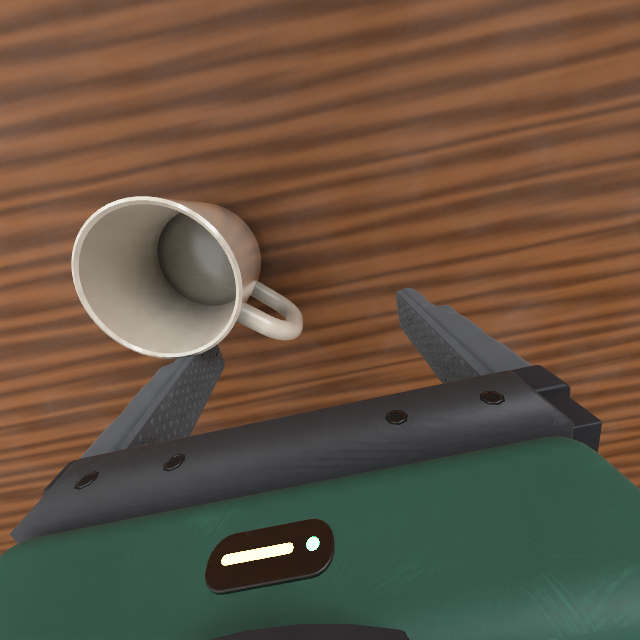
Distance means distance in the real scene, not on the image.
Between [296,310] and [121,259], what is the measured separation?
0.331ft

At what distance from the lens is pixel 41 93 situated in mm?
178

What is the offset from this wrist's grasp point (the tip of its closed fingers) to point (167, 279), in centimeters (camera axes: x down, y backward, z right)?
(-3.4, -2.7, -9.8)

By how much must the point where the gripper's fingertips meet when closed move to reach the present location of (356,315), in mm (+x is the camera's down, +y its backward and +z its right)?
(-9, -48, 35)

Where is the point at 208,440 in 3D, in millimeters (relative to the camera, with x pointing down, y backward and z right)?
(29, -73, -27)

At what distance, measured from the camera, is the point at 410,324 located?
160 millimetres

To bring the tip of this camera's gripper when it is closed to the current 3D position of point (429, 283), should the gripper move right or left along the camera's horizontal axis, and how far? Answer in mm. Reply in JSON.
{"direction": "right", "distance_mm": 89}

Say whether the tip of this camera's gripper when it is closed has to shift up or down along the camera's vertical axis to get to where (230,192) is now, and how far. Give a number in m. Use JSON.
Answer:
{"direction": "up", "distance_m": 0.089}

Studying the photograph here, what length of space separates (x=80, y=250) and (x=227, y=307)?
0.289 feet

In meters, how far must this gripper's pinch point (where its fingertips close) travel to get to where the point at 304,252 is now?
0.061

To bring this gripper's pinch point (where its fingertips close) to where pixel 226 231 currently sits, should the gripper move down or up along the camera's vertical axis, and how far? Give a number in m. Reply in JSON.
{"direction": "up", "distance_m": 0.048}

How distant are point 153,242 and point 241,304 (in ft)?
0.317

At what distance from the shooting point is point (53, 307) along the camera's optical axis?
0.222m

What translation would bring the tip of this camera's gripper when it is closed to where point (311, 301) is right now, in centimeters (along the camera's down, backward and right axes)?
(-1.9, -4.3, 0.1)

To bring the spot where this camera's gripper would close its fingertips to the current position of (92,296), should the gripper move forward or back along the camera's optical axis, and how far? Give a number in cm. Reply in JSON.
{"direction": "back", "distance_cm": 3.9}

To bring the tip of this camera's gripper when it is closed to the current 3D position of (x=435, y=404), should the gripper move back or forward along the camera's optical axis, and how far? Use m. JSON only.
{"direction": "back", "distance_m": 0.118}

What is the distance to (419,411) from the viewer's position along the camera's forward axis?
0.067 m

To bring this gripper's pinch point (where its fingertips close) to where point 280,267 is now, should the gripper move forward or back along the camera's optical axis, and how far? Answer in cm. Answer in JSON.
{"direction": "forward", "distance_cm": 3.3}

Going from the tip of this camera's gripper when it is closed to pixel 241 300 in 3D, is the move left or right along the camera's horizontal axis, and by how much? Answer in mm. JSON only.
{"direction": "left", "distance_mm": 30}

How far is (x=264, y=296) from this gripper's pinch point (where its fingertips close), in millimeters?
39
